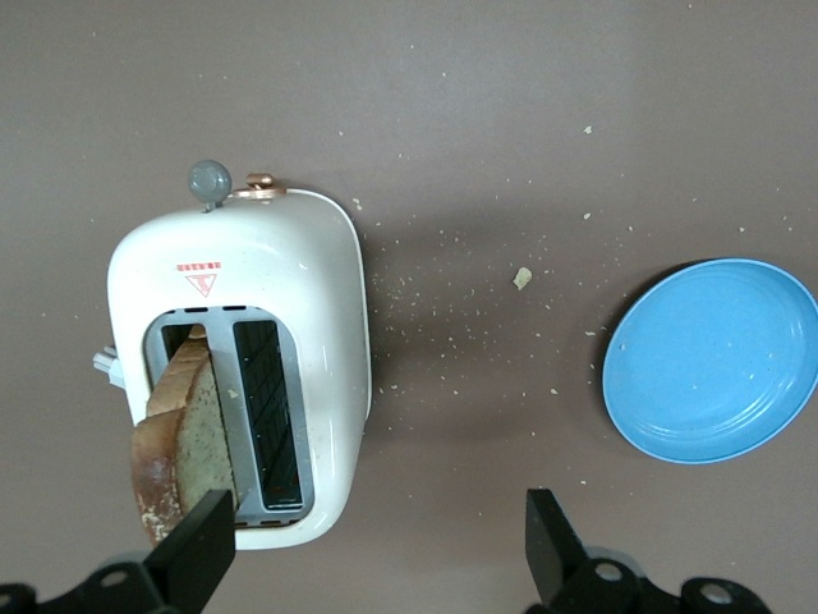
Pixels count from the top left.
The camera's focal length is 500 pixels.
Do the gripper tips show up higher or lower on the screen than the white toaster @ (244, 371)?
Lower.
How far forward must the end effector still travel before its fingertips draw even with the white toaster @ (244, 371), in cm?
Around 13.3 cm.
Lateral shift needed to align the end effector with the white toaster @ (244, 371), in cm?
9.1 cm left.
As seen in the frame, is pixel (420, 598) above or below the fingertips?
Below.
